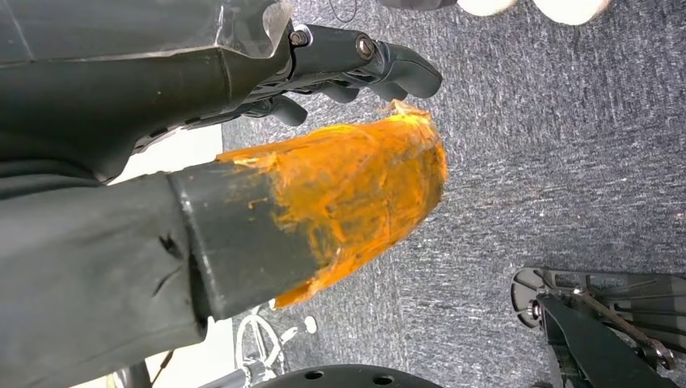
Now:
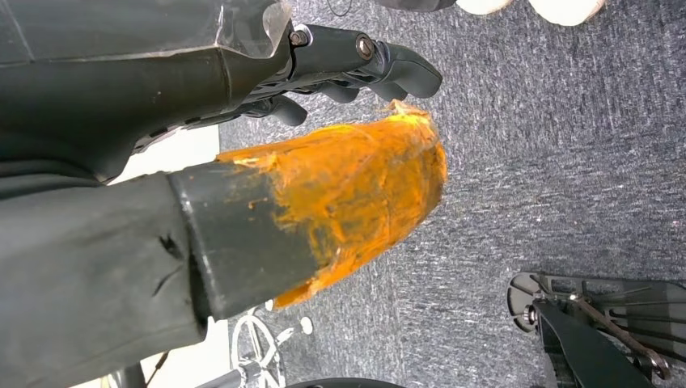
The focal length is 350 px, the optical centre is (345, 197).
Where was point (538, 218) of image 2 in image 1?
[541, 213]
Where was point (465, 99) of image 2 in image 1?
[467, 95]
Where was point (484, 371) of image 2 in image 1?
[488, 368]
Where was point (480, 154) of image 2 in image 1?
[482, 150]
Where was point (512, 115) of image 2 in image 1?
[514, 111]
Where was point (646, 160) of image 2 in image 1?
[649, 152]
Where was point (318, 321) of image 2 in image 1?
[322, 320]
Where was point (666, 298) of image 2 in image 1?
[672, 291]
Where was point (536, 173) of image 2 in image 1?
[539, 168]
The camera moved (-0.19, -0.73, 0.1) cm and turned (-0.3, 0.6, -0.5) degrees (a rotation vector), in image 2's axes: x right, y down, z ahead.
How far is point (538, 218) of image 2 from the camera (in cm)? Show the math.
Match in image 1: (541, 213)
Lens distortion: small
With the camera's turn undone = (541, 213) rotated by (0.3, -0.6, 0.5) degrees = (536, 213)
Disparity in y = 213 − 218 = -5 px, too small to triangulate
Estimated depth ≈ 50.2 cm
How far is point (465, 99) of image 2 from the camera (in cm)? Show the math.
Match in image 1: (467, 95)
Lens distortion: small
With the camera's turn undone = (467, 95) rotated by (0.3, -0.6, 0.5) degrees = (464, 94)
Disparity in y = 94 − 99 = -5 px, too small to triangulate
Estimated depth ≈ 56.9 cm
